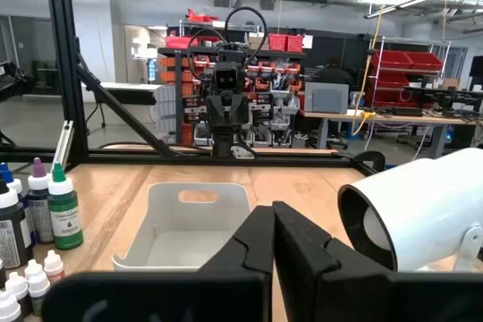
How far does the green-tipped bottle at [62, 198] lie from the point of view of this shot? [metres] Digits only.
0.370
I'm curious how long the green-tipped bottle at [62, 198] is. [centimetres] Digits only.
11.7
